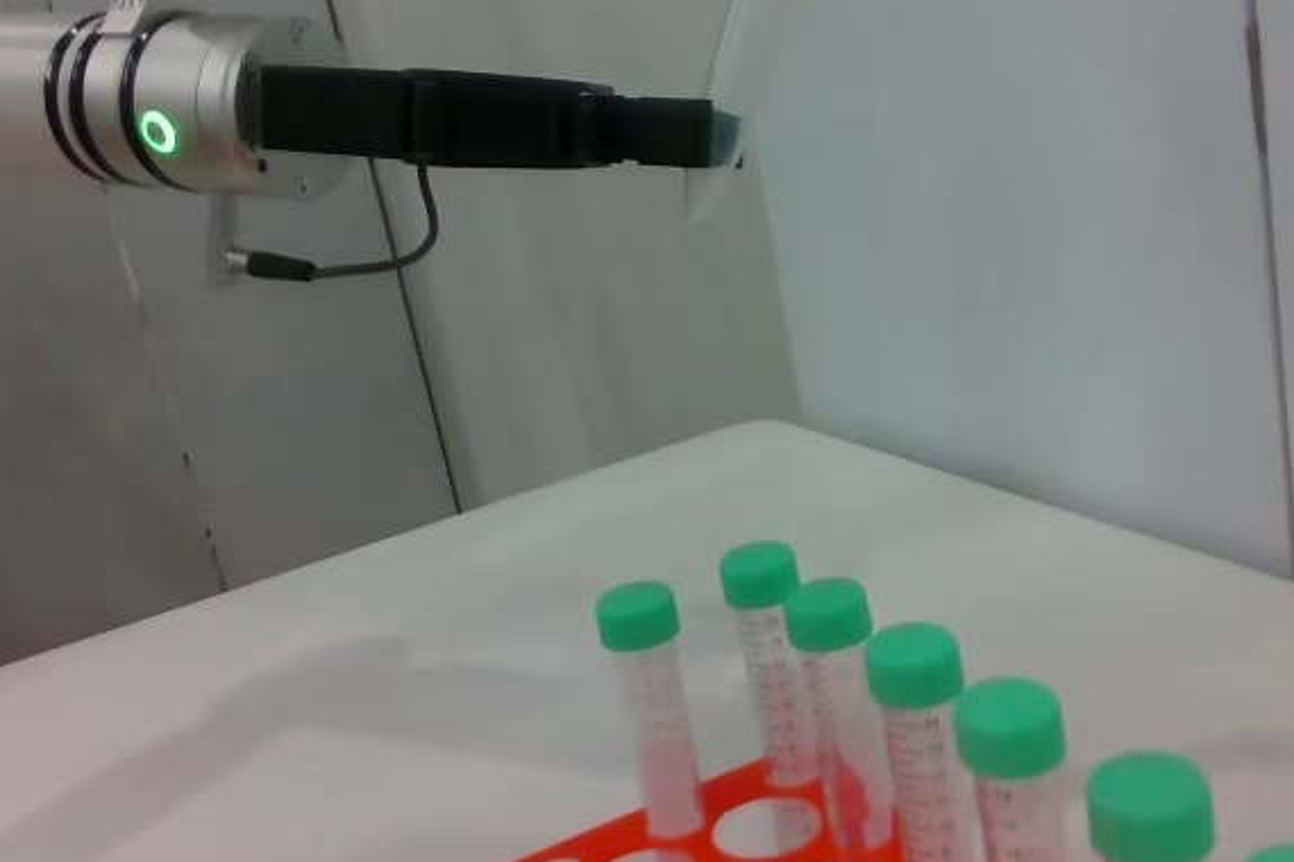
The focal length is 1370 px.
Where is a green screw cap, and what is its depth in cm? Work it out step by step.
Pixel: (1009, 720)
Endpoints: (956, 729), (1063, 729)
Size in the image = 1063 − 956 = 107 px
Real size ≈ 2.1 cm
Depth = focal length × real size ÷ size in the image = 1370 × 2.1 ÷ 107 = 26.9 cm
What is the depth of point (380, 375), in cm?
224.9
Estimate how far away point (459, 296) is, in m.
1.997
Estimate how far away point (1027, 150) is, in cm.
66.6
